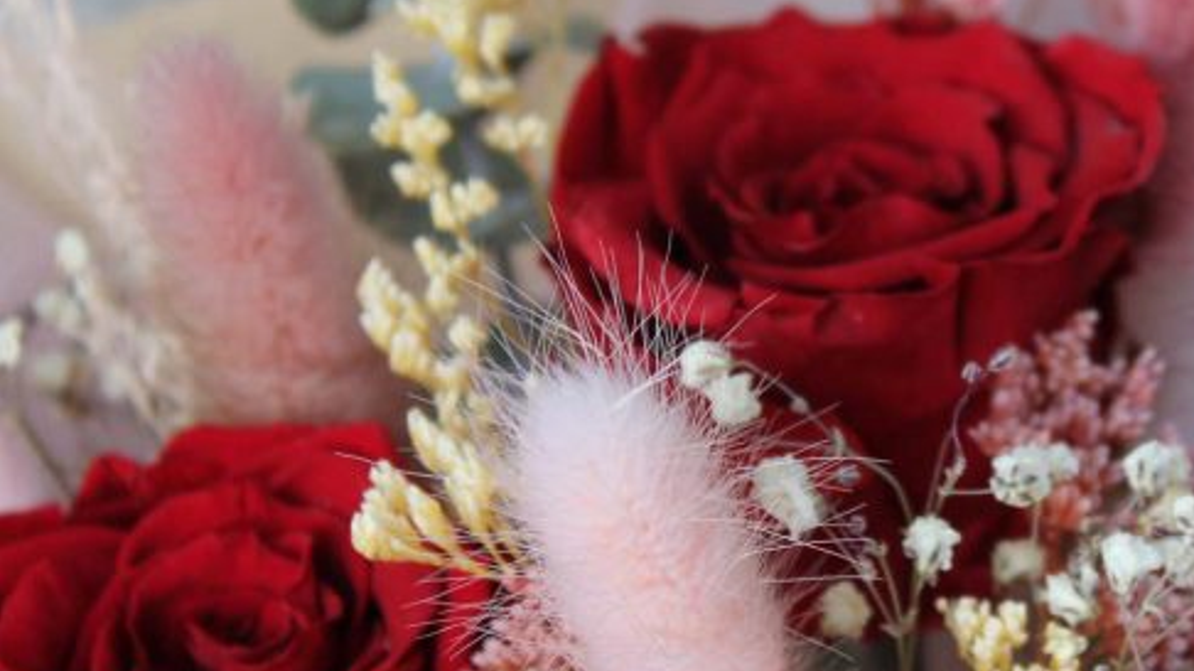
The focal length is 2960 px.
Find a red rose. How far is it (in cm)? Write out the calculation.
Pixel: (858, 197)
Endpoints: (558, 192), (1133, 188)
Apparent size = √((1133 − 558)² + (192 − 188)²) = 575 px
Real size ≈ 5.7 cm
Distance = focal length × real size / apparent size = 2960 × 5.7 / 575 = 29.3 cm
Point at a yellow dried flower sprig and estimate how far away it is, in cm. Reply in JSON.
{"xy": [455, 207], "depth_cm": 28.4}
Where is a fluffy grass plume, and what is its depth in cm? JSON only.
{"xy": [671, 620], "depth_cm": 23.7}
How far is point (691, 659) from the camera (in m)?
0.240
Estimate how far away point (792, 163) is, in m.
0.301
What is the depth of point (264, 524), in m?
0.278
